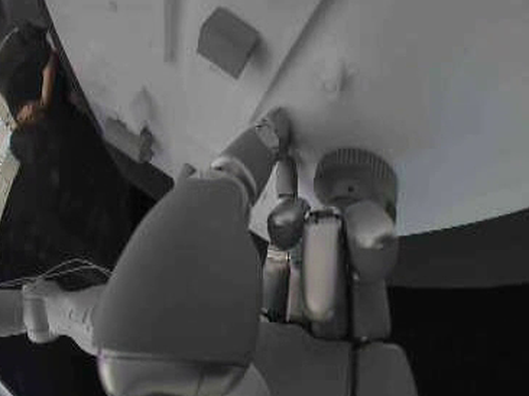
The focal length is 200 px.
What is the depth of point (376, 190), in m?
0.103
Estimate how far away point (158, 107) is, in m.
0.170
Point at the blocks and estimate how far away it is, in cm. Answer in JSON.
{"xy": [227, 41], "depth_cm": 6.7}
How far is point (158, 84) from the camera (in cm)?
14.1
